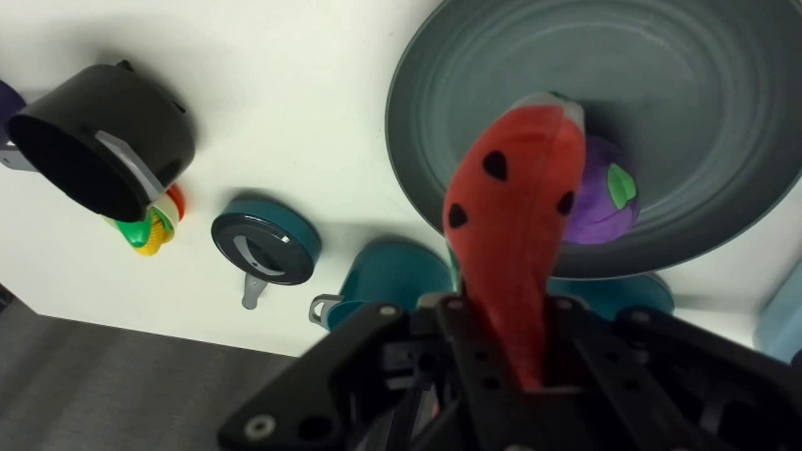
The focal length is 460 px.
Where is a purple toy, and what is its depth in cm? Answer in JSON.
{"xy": [603, 220], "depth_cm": 26.1}
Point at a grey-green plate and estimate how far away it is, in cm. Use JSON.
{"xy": [678, 69], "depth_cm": 26.6}
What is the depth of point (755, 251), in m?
0.354
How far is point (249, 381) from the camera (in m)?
1.339
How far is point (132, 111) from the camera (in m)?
0.351
